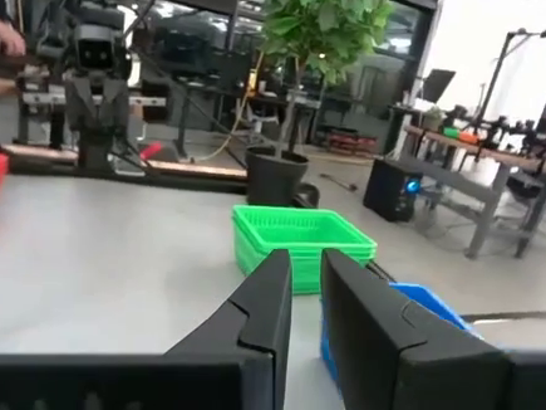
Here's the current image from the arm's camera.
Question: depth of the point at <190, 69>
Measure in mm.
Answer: 4292 mm.

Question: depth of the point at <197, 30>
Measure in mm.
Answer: 4321 mm.

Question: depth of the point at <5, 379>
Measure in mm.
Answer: 34 mm.

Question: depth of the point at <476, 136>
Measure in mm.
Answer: 3361 mm.

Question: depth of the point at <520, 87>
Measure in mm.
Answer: 3813 mm.

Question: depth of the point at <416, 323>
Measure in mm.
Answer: 68 mm.

